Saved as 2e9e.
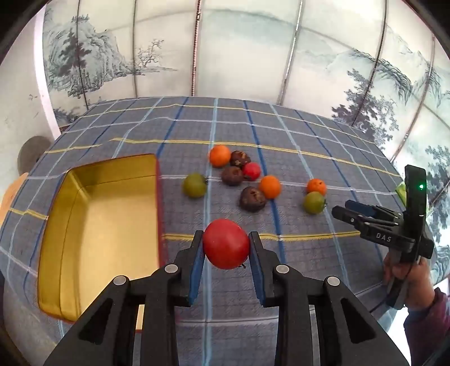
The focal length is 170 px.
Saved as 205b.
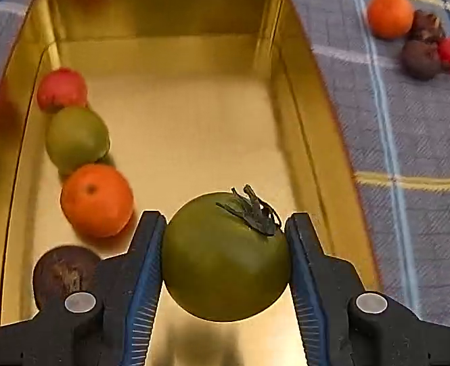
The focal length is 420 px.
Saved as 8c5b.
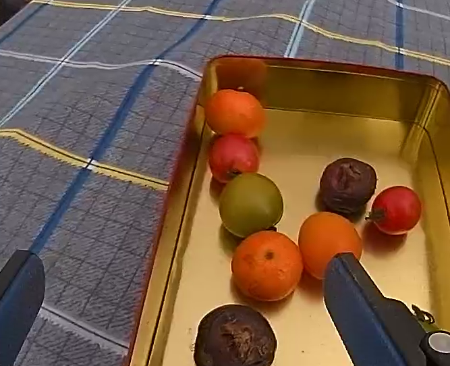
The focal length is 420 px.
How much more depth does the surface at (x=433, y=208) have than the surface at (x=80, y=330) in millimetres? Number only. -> 48
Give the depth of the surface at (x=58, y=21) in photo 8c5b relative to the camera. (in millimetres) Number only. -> 410
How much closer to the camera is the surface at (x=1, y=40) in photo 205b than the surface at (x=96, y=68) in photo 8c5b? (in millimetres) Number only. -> 79
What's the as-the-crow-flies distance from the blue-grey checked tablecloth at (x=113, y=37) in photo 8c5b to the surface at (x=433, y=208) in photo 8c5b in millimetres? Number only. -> 325
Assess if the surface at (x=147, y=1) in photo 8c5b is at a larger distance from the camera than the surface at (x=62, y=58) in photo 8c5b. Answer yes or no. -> yes
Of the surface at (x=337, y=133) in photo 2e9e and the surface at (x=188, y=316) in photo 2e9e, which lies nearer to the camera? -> surface at (x=188, y=316) in photo 2e9e
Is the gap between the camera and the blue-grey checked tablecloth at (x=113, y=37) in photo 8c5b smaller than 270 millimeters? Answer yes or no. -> no
